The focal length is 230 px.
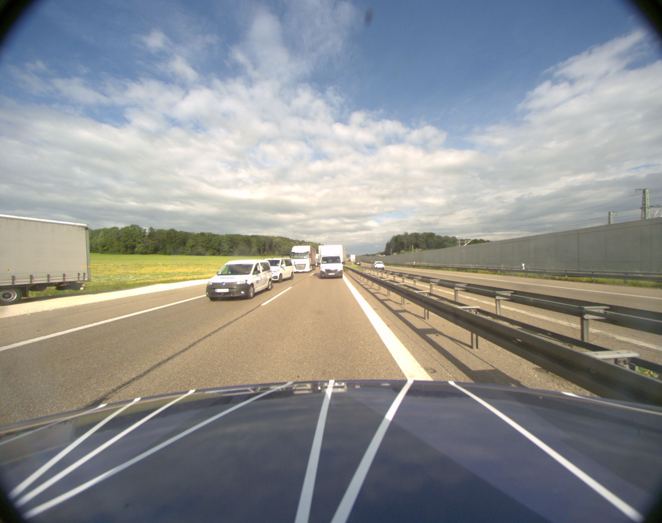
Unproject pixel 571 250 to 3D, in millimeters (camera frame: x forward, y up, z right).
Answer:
(24255, 1373, 24967)

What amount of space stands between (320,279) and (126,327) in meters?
15.7

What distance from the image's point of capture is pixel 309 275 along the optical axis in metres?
27.2

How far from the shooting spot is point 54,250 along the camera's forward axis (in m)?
11.8

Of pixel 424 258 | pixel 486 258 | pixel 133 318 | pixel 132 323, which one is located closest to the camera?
pixel 132 323

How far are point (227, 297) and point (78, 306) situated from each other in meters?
7.31

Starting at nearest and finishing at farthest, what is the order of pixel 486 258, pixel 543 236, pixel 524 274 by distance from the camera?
pixel 524 274, pixel 543 236, pixel 486 258

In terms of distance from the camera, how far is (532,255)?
28726 mm

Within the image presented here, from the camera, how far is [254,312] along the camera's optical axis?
8040 mm

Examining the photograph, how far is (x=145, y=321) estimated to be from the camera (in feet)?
23.5

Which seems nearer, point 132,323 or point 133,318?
point 132,323

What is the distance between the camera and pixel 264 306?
897cm

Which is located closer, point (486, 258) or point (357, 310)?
point (357, 310)

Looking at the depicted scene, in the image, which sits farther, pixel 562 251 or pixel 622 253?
pixel 562 251

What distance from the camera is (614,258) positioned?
811 inches

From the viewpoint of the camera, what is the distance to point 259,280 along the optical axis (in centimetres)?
1126

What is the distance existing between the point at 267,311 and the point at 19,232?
42.2 ft

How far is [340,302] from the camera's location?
9403mm

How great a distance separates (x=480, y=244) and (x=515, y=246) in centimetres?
713

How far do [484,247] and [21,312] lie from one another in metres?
46.6

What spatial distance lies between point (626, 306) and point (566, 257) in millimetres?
21816

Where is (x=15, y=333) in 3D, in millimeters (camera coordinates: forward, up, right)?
(6222, -1845, -8490)

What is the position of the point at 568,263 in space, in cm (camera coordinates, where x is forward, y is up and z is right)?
(2456, 10, 2497)
